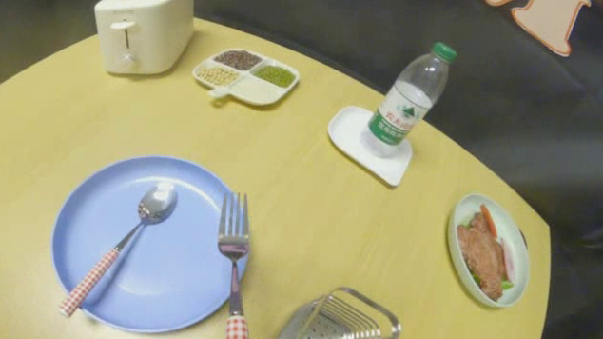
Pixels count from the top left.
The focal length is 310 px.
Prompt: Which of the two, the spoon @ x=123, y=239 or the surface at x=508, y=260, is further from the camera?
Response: The surface at x=508, y=260

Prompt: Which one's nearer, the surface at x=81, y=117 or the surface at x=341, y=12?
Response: The surface at x=81, y=117

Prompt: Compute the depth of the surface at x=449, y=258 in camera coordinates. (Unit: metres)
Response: About 0.407 metres

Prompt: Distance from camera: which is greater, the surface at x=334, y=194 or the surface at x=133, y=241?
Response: The surface at x=334, y=194

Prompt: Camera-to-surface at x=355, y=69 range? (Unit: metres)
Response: About 0.687 metres

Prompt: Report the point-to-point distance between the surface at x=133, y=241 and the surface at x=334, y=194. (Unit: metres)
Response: About 0.259 metres

